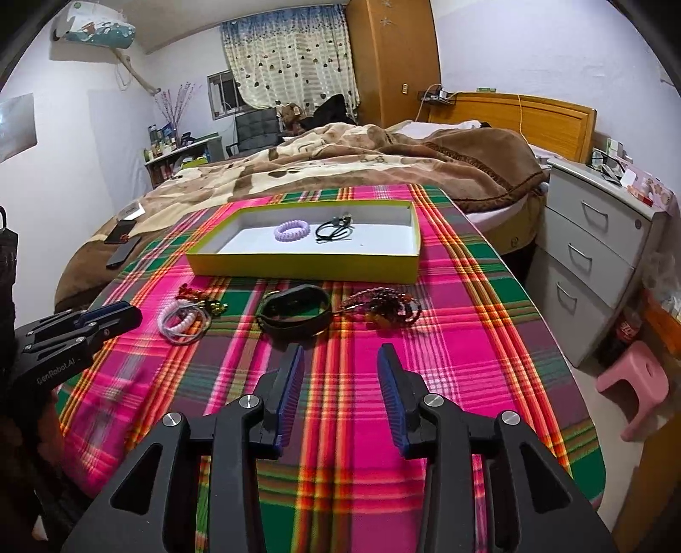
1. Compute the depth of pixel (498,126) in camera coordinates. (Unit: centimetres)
Its depth is about 109.1 cm.
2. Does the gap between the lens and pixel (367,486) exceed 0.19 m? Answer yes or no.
No.
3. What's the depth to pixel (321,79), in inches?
Depth: 82.9 in.
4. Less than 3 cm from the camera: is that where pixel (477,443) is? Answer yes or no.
No.
